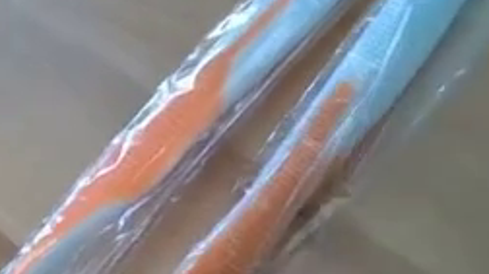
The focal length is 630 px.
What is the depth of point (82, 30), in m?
0.151
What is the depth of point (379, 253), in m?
0.109
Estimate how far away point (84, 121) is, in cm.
14.1
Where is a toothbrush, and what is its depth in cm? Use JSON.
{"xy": [356, 96], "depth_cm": 12.0}
